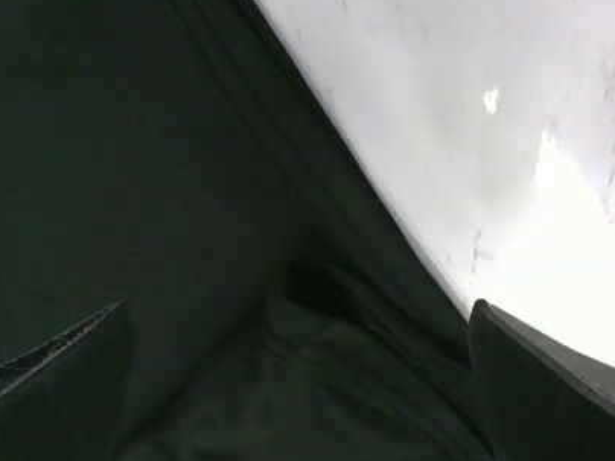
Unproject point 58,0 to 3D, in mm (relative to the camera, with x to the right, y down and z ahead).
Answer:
(-74, -69, 177)

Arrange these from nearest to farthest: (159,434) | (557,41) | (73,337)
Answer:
(73,337) < (557,41) < (159,434)

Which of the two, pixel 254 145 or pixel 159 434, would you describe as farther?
pixel 159 434

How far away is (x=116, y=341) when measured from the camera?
13.5 centimetres

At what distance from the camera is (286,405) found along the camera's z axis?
0.213 metres

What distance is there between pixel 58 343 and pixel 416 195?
108 millimetres

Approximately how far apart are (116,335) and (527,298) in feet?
0.400

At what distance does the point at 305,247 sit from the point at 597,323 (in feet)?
0.307

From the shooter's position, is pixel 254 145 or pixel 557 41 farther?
pixel 254 145

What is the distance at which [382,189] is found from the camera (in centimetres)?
18.1

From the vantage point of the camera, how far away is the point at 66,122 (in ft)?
0.627

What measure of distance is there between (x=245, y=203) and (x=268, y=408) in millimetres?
78

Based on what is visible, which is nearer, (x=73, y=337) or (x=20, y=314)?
(x=73, y=337)

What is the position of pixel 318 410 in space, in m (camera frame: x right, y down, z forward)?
(0.004, 0.064, 0.211)

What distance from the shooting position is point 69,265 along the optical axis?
21.0 cm

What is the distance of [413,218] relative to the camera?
18.2 centimetres

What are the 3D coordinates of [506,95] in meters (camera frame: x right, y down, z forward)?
(0.055, -0.038, 0.165)

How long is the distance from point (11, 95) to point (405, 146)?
0.416 feet

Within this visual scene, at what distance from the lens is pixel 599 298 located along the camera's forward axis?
0.180 meters

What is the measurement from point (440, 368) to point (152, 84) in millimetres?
129

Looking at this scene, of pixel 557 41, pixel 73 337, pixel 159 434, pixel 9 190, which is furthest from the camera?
pixel 159 434

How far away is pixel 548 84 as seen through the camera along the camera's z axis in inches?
6.38

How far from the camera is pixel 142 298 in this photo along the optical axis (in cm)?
20.9
